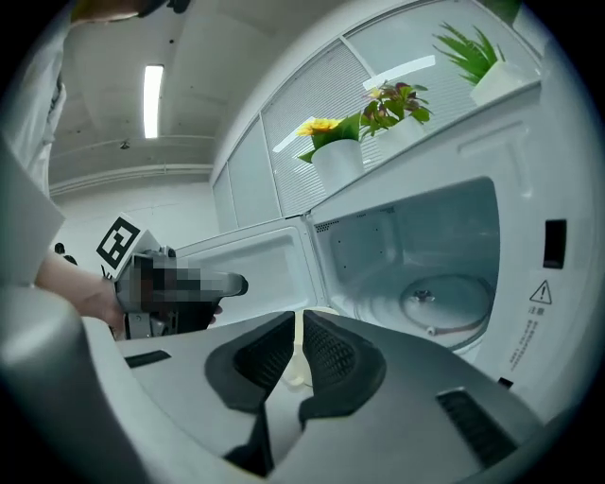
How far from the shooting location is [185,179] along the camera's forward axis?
7.736ft

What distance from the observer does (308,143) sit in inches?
37.71

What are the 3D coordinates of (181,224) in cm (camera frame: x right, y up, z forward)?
(-233.0, 30.1, 228.7)

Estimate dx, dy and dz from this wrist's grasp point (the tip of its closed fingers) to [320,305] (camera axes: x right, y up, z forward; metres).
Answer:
(0.051, -0.100, 0.206)

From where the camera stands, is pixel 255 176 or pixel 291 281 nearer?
pixel 291 281

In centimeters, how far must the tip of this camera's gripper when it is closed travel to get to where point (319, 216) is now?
18.5

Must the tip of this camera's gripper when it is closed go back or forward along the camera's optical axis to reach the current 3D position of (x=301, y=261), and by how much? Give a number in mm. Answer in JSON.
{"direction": "forward", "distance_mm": 200}

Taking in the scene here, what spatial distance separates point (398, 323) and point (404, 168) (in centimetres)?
20.8

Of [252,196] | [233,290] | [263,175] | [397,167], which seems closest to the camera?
[397,167]

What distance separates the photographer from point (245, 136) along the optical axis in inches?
60.33

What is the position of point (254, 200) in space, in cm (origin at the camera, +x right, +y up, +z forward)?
(-55.2, 45.8, 159.1)

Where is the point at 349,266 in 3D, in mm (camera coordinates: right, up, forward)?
(121, -67, 353)

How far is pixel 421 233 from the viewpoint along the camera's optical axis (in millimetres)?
311

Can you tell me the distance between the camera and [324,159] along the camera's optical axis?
0.24 meters

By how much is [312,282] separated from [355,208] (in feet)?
0.67

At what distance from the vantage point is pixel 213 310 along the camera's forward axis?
0.16 meters

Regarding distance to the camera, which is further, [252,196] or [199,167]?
[199,167]

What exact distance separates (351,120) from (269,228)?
256 mm

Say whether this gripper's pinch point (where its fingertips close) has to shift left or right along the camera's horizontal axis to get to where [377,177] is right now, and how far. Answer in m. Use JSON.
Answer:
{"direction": "right", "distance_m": 0.074}

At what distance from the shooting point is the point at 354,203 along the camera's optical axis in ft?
0.51

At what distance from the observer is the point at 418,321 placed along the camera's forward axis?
16.0 centimetres

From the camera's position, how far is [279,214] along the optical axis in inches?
52.51

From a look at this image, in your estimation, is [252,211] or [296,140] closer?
[296,140]

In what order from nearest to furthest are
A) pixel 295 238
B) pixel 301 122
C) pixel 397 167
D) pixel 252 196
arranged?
pixel 397 167, pixel 295 238, pixel 301 122, pixel 252 196

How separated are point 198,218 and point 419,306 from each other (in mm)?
3315

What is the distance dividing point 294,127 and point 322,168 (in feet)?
3.65

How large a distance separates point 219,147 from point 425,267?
10.067ft
